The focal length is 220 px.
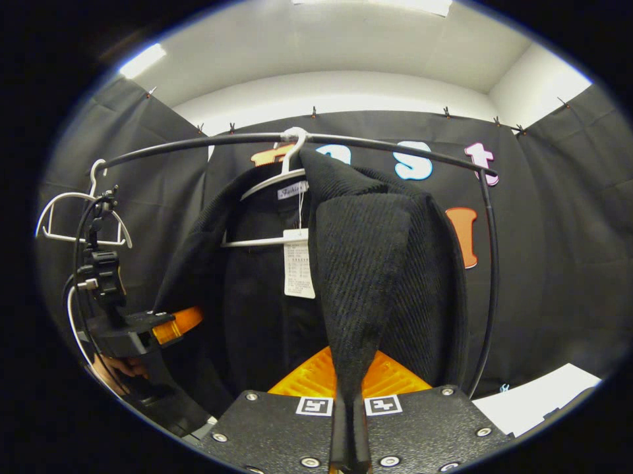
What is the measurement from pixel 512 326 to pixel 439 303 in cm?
110.4

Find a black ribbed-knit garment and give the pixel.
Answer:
(374,263)

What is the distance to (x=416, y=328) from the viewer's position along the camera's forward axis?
4.82 inches

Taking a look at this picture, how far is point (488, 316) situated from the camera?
28.6 cm

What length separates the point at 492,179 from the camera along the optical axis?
74.3cm

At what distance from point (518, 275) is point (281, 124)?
5.347 ft

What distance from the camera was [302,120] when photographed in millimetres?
1089

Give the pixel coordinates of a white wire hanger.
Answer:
(281, 177)

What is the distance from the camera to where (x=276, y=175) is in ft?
0.981

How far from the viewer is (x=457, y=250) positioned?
141 millimetres

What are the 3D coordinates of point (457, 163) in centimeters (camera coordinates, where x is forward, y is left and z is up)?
(32.4, -27.4, 17.0)

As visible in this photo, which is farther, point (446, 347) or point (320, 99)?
point (320, 99)

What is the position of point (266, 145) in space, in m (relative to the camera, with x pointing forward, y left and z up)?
(1.097, 0.303, 0.596)

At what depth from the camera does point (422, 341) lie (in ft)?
0.392

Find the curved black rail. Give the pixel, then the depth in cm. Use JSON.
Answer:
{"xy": [380, 144], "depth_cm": 31.2}

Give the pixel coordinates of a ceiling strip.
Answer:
(142, 60)

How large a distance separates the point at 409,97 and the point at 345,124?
2.034 ft

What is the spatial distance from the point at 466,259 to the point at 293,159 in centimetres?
86.2

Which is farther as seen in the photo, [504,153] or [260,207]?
[504,153]

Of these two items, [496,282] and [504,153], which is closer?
[496,282]

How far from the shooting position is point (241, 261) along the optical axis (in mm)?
303
